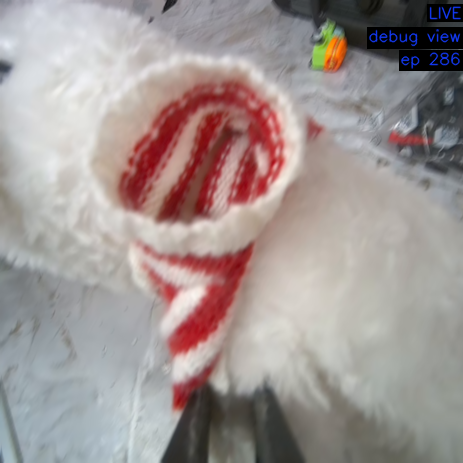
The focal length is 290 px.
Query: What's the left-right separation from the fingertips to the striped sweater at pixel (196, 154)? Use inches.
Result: 0.3 inches to the left
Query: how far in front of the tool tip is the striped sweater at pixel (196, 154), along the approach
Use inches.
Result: 0.7 inches
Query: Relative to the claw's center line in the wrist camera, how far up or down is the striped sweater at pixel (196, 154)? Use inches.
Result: 2.7 inches up
